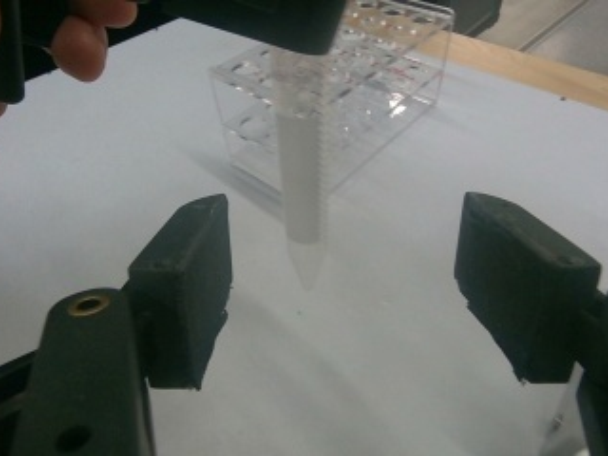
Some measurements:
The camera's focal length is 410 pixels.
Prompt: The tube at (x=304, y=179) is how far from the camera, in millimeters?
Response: 135 mm

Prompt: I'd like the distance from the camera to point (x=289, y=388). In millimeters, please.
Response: 190 mm

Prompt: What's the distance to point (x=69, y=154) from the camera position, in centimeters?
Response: 32 cm

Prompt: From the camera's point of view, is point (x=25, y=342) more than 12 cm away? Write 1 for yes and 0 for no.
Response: 1

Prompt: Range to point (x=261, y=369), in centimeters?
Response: 20 cm

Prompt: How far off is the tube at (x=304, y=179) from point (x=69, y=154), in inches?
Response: 10 in

